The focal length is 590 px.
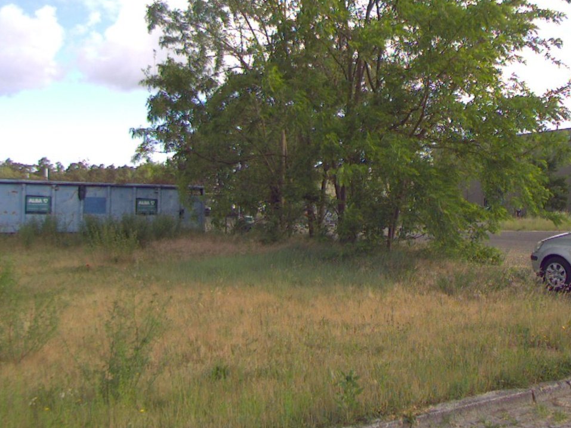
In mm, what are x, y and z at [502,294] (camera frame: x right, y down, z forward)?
(3139, 1127, 8330)

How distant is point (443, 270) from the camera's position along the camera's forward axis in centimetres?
999

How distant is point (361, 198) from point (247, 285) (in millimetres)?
3997

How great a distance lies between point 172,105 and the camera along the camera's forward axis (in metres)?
15.3

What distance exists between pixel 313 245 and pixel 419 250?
2183mm

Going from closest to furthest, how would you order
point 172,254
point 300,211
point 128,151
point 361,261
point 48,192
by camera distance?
point 361,261 < point 172,254 < point 128,151 < point 300,211 < point 48,192

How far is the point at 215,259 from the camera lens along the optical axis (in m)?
11.2

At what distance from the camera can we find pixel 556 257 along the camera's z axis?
957 centimetres

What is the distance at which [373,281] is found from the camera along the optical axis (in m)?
9.60

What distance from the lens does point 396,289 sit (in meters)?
9.14

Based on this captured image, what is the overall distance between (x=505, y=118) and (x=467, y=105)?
2.57 feet

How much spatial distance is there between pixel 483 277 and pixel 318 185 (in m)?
7.65

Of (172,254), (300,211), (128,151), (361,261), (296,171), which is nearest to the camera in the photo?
(361,261)

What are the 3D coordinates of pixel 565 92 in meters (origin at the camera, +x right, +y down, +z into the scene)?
(5.76, -2.41, 11.62)

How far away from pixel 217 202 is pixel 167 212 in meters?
5.23

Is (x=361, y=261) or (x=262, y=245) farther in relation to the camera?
(x=262, y=245)

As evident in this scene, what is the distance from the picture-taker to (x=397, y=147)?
9.10 m

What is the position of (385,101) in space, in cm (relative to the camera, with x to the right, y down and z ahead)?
(187, -203, 1085)

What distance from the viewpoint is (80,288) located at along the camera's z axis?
946cm

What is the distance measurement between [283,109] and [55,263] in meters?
5.40

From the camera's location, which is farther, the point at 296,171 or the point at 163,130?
the point at 163,130

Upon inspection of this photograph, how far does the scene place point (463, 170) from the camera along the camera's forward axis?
13289 mm

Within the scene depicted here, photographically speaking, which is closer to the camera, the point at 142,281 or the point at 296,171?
the point at 142,281
